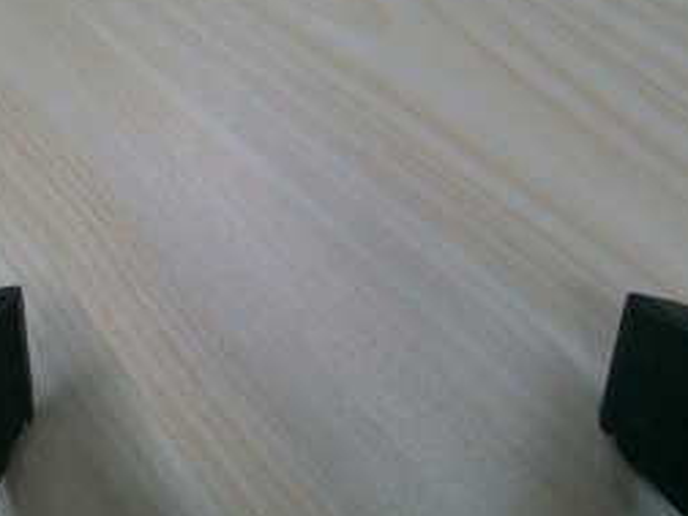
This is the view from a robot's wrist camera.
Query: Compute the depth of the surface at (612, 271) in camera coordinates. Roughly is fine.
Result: 12 cm.
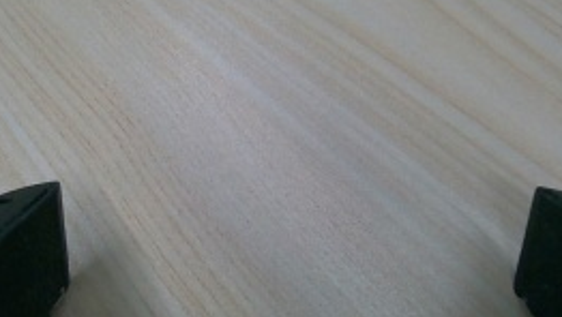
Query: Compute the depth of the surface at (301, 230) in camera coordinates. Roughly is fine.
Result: 10 cm.
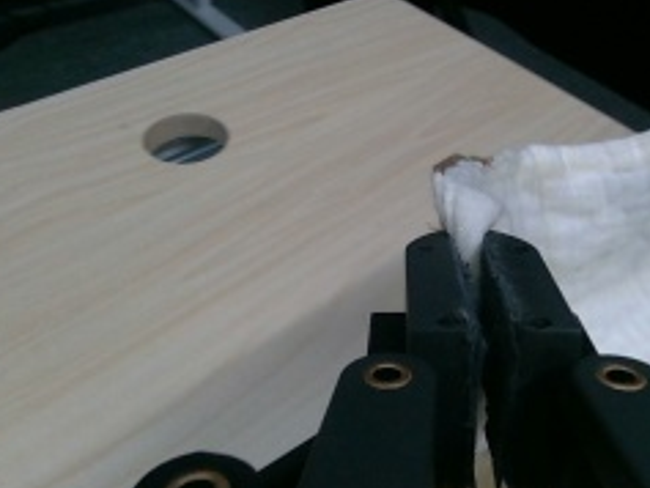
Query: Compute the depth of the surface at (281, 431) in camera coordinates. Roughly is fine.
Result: 25 cm.
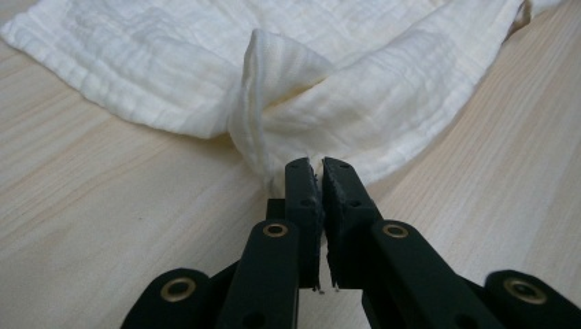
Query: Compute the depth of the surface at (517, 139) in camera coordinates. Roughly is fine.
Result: 16 cm.
